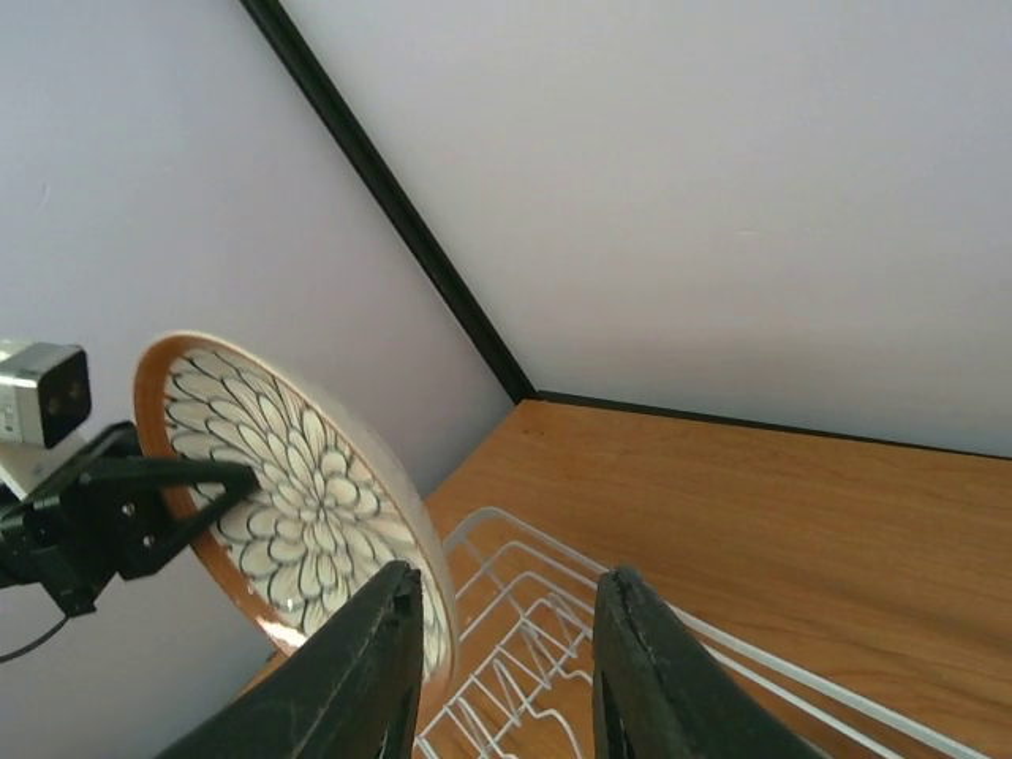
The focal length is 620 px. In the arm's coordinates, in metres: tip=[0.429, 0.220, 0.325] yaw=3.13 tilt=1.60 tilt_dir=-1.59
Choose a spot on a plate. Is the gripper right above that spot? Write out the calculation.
Plate: pixel (302, 492)
Spot straight below the gripper: below the image
Error right in the image ≈ -0.150 m
Error up in the image ≈ 0.180 m
Image right, in the arm's axes = (cos(yaw), sin(yaw)) = (cos(3.13), sin(3.13)) = (-1.000, 0.012)
Image up, in the arm's axes = (-sin(yaw), cos(yaw)) = (-0.012, -1.000)
Move = error right × image right + error up × image up = -0.150 × (-1.000, 0.012) + 0.180 × (-0.012, -1.000) = (0.148, -0.182) m
Goal = tip + move = (0.429, 0.220) + (0.148, -0.182) = (0.577, 0.038) m
Distance to move = √(0.148² + (-0.182)²) = 0.235 m
Lined up (within 0.02 m)? 0.235 ≥ 0.02, so no
